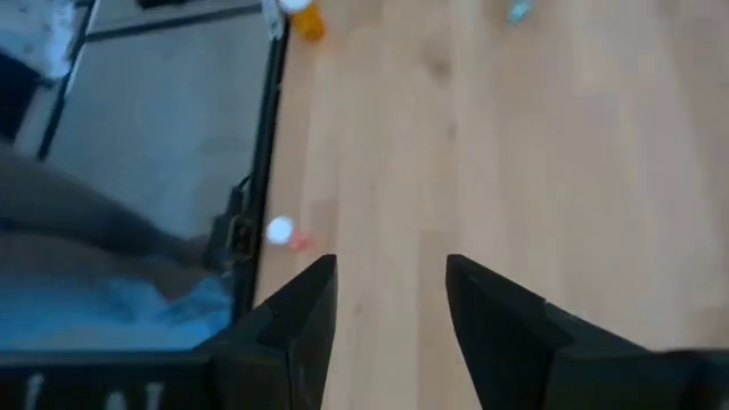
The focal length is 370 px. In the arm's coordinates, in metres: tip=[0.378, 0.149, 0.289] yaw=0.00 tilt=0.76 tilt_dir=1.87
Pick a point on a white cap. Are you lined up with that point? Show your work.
White cap: at (279, 231)
Where the gripper would land if it went straight down: (451, 323)
Error right in the picture: about -0.166 m
Error up in the picture: about 0.089 m
Picture right, in the arm's axes = (cos(yaw), sin(yaw)) = (cos(0.00), sin(0.00)) = (1.000, 0.000)
Picture up, in the arm's axes = (-sin(yaw), cos(yaw)) = (0.000, 1.000)
Move = error right * picture right + error up * picture up = -0.166 * (1.000, 0.000) + 0.089 * (0.000, 1.000) = (-0.166, 0.089) m
Goal = tip + move = (0.378, 0.149) + (-0.166, 0.089) = (0.212, 0.238) m
Distance to move = sqrt((-0.166)^2 + 0.089^2) = 0.188 m
Lined up (within 0.02 m)? 0.188 >= 0.02, so no
